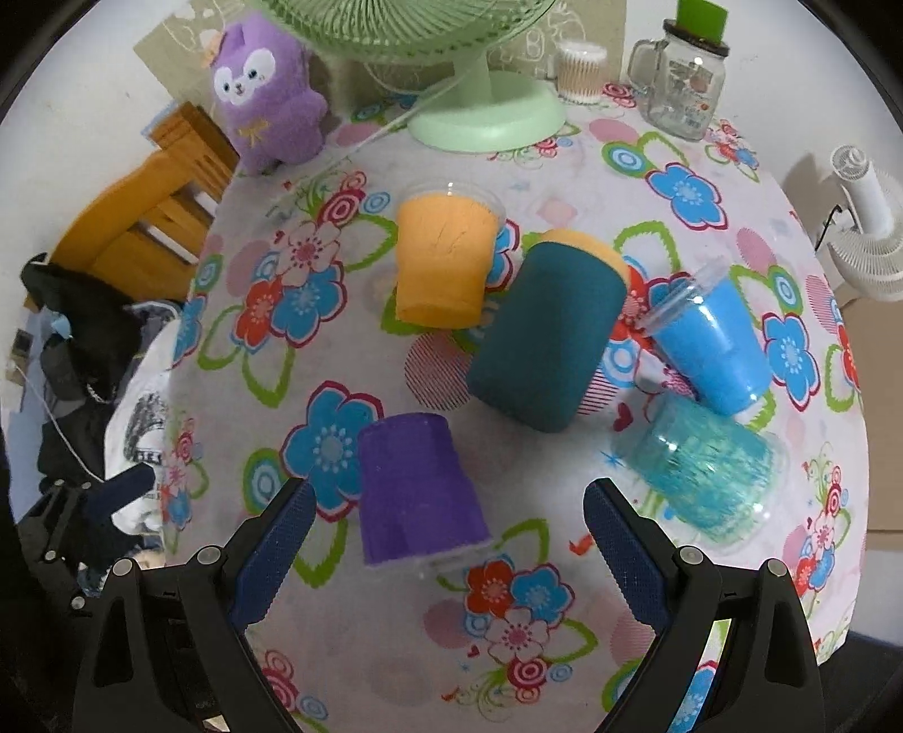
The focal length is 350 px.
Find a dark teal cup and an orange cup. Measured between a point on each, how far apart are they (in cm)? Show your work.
Dark teal cup: at (545, 333), depth ~ 17.1 cm
Orange cup: at (443, 260), depth ~ 19.0 cm
Gap across the image ~ 6.9 cm
Depth gap = 19.0 - 17.1 = 1.9 cm
Total distance = sqrt(gap across the image**2 + depth gap**2) = sqrt(6.9**2 + 1.9**2) = 7.2 cm
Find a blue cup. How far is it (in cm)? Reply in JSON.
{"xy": [709, 344], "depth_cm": 15.3}
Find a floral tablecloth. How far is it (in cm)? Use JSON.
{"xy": [395, 649], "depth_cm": 18.7}
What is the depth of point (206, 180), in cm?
36.5
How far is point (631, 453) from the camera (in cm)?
19.5
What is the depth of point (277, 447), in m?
0.240
